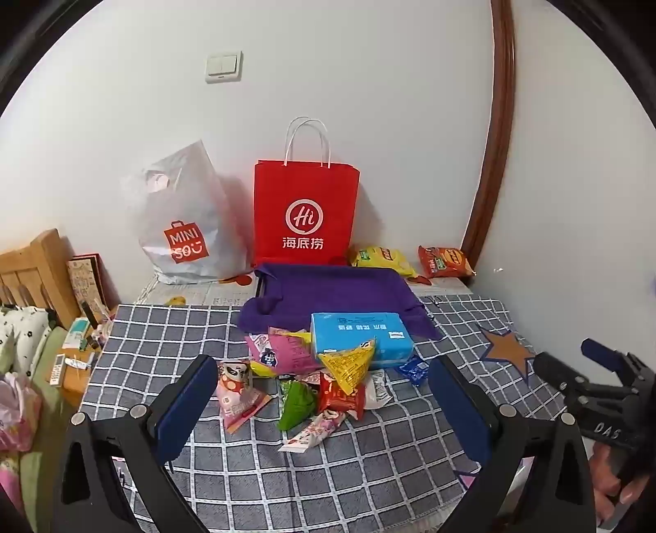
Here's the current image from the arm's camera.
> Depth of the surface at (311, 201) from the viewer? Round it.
It's roughly 54 cm from the lens.
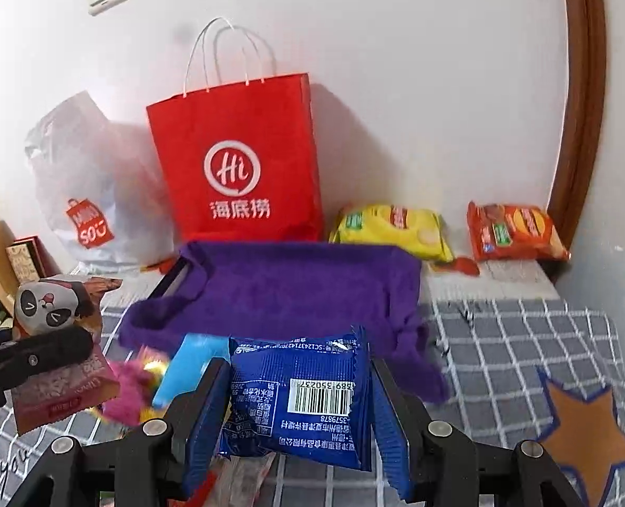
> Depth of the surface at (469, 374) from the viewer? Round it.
It's roughly 30 cm from the lens.
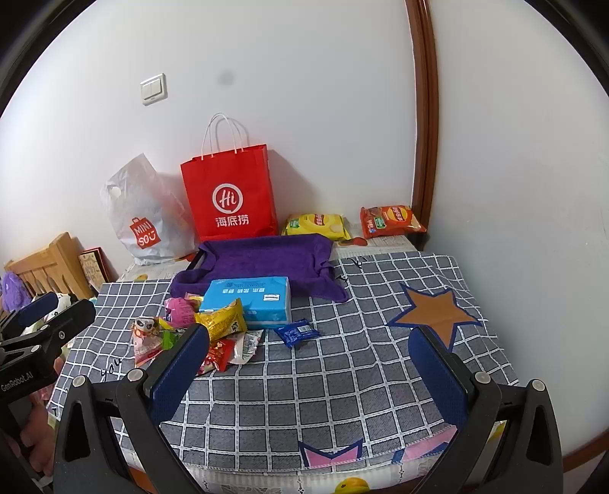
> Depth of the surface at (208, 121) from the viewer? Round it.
It's roughly 54 cm from the lens.
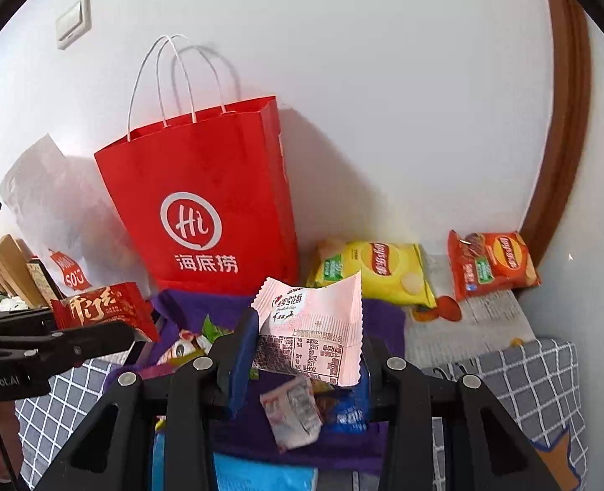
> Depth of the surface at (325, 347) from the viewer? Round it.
It's roughly 9 cm from the lens.
